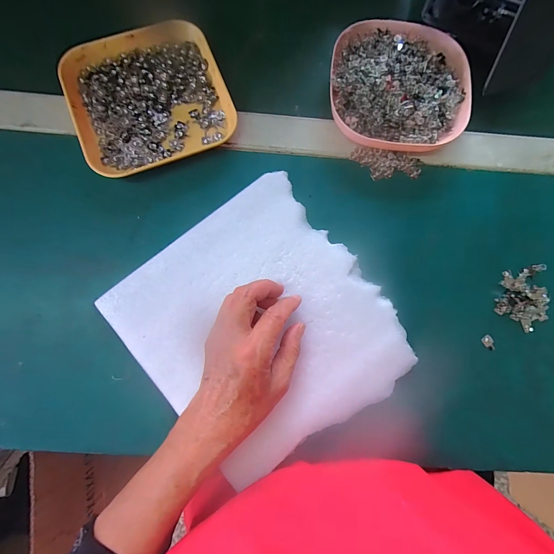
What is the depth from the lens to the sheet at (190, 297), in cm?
29.3
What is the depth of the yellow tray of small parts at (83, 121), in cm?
30.4
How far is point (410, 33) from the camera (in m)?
0.297
